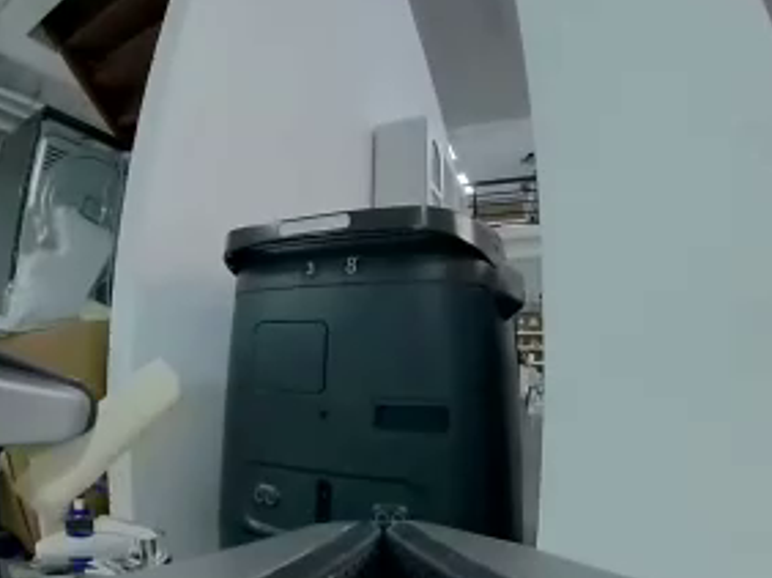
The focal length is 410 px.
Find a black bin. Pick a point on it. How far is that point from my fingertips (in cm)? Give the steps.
Where the fingertips would meet: pixel (358, 514), depth ≈ 10.7 cm
Black bin: pixel (370, 352), depth ≈ 66.2 cm
Ahead = object depth - fingertip depth = 66.2 - 10.7 = 55.5 cm
Right of the fingertips ≈ -1.4 cm
Down from the fingertips ≈ -0.2 cm
Distance = √(ahead² + right² + down²) = √(55.5² + (-1.4)² + (-0.2)²) = 55.5 cm
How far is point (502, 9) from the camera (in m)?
3.457
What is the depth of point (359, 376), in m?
0.662
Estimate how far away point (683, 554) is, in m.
0.217
